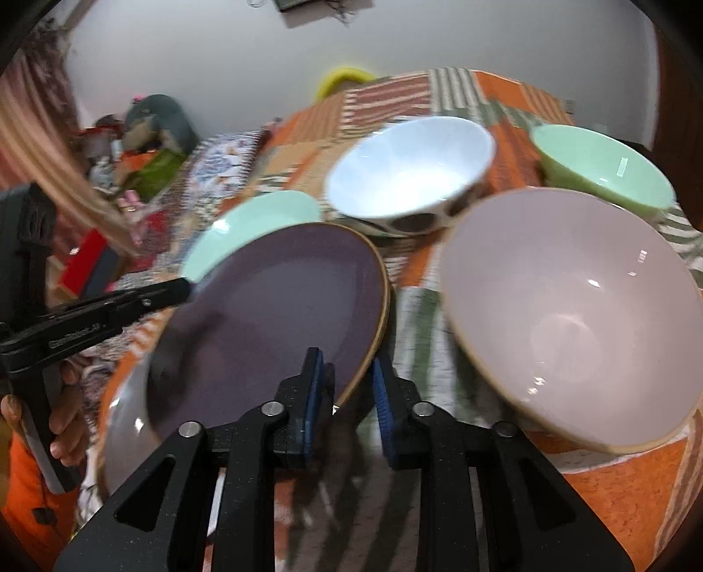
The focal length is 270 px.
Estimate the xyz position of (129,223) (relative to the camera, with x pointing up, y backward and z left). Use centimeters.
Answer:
(24.4, -71.1, 75.0)

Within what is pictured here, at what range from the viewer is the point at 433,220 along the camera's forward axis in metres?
0.177

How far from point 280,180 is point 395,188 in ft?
0.732

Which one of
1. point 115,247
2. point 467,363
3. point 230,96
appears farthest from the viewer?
point 230,96

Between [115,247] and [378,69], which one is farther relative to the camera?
[378,69]

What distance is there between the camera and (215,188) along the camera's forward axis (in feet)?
1.833

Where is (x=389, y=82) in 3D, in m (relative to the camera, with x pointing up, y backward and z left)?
(0.490, -0.490, -0.107)

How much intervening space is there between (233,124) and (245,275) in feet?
4.916

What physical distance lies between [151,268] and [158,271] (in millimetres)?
124

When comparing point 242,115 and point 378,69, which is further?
point 242,115

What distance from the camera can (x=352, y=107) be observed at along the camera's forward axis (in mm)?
513

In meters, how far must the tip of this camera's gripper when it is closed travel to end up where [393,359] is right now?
0.027

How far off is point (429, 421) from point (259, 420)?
0.050 metres

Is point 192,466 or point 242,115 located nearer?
point 192,466

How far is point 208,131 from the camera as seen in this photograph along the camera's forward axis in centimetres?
124.9

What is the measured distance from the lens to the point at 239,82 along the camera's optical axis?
1027 millimetres

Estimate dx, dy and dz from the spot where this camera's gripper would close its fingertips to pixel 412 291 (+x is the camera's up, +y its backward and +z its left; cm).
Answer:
(3.8, -2.6, -3.9)

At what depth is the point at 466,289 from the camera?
0.114 meters

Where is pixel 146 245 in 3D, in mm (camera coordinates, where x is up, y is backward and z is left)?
(157, -721, 654)

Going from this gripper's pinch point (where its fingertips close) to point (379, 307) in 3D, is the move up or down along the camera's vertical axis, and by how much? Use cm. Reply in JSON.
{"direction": "up", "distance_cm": 3.0}

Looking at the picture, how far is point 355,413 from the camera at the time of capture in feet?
0.430

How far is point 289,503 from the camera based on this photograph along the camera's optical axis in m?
0.116

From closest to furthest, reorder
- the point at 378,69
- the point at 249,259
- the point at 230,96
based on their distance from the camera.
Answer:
the point at 249,259 < the point at 378,69 < the point at 230,96

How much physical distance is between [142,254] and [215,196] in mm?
437

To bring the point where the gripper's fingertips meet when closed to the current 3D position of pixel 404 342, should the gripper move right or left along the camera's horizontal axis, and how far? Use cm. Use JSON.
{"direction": "right", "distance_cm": 3.1}

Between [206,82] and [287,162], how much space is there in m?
1.192

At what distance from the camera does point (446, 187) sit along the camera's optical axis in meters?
0.223
